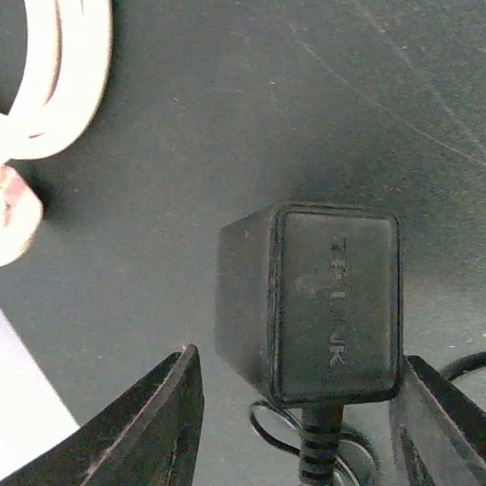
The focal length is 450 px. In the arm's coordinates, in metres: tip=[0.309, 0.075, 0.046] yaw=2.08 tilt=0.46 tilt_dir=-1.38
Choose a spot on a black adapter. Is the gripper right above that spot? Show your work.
Black adapter: at (308, 309)
Going straight down, the gripper lands at: (355, 300)
Offset right in the image ≈ 0.006 m, after correcting for the viewing angle (in raw pixels, the point is left of the landing spot)
Offset up in the image ≈ 0.022 m
Image right, in the arm's axes = (cos(yaw), sin(yaw)) = (cos(2.08), sin(2.08)) = (-0.487, 0.873)
Image up, in the arm's axes = (-sin(yaw), cos(yaw)) = (-0.873, -0.487)
Move = offset right × image right + offset up × image up = 0.006 × (-0.487, 0.873) + 0.022 × (-0.873, -0.487) = (-0.022, -0.005) m
New position = tip + move = (0.309, 0.075) + (-0.022, -0.005) = (0.287, 0.070) m
Distance to move = √((-0.022)² + (-0.005)²) = 0.023 m
Lined up (within 0.02 m)? 0.023 ≥ 0.02, so no
